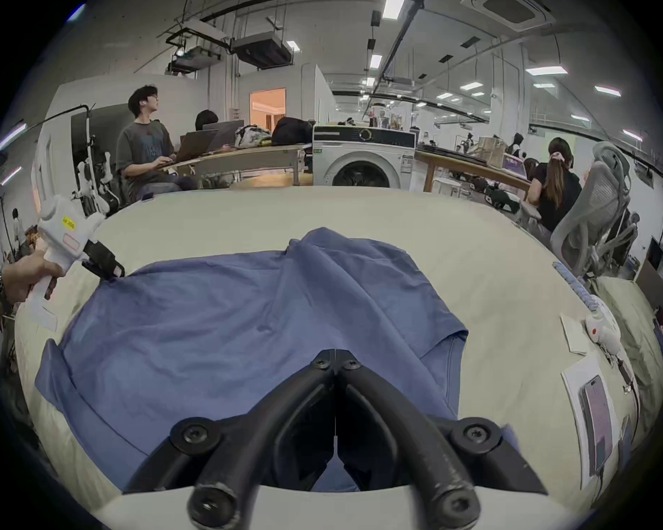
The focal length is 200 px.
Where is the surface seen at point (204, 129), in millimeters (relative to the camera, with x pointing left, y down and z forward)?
(867, -922, 999)

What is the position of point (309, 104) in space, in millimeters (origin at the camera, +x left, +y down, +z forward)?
(645, -4480, 4485)

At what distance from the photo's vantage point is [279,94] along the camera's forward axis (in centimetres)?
437.0

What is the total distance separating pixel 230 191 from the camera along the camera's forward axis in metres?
0.820

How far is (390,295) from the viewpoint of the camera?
251 millimetres

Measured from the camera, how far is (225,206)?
0.619 meters

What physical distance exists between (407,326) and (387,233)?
0.269 metres

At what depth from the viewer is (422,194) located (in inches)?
32.09

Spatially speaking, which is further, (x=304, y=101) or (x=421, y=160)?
(x=304, y=101)

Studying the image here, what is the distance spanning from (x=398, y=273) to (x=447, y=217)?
1.440 ft

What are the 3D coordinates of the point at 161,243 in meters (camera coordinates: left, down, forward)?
(0.431, -0.054, 0.395)

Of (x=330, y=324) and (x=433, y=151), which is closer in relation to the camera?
(x=330, y=324)

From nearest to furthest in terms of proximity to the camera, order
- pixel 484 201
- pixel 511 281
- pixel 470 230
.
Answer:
pixel 511 281 < pixel 470 230 < pixel 484 201

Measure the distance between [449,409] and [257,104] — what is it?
707.1 cm

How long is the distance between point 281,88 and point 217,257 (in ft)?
20.931

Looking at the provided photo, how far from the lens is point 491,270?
331 mm

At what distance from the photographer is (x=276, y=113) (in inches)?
189.67

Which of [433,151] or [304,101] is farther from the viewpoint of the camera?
[304,101]

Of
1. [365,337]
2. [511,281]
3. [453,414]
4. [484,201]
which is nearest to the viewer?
[453,414]

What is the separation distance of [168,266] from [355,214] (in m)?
0.460

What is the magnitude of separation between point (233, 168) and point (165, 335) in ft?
3.838

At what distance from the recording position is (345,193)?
748 mm

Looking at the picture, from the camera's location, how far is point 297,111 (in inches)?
181.39
